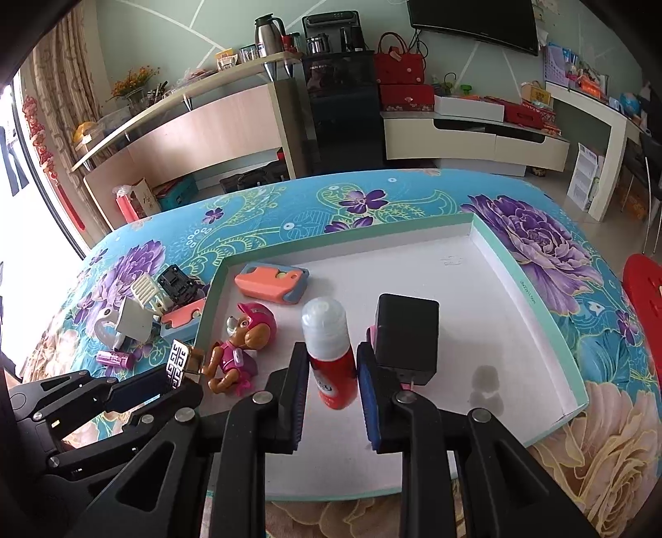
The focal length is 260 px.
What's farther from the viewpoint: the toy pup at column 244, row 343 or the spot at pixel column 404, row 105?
The spot at pixel column 404, row 105 lies farther out.
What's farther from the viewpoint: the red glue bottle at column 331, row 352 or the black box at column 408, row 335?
The black box lies farther out.
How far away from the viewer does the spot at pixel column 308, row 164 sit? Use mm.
I'd estimate 1296 millimetres.
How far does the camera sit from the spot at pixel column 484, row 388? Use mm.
That's 152 millimetres.
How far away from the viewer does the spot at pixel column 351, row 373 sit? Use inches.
Close to 4.3 inches.
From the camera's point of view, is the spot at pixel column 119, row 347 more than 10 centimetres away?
yes
